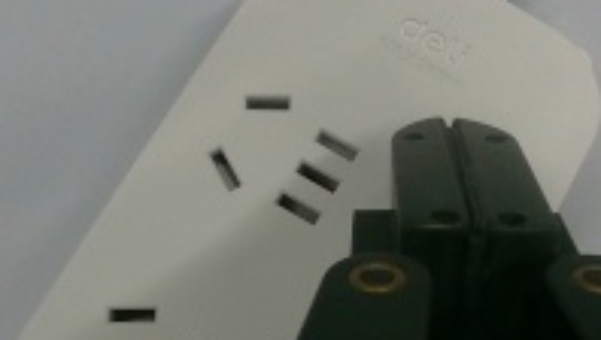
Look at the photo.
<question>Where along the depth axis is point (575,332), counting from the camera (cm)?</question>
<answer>Approx. 6.4 cm</answer>
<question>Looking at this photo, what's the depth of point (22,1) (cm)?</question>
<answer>Approx. 16.4 cm</answer>
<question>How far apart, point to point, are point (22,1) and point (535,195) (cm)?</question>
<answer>Approx. 13.0 cm</answer>
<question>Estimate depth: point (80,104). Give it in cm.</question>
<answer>Approx. 15.7 cm</answer>
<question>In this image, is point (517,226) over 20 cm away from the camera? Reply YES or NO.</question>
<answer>NO</answer>
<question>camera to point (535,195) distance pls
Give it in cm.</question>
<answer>Approx. 8.3 cm</answer>
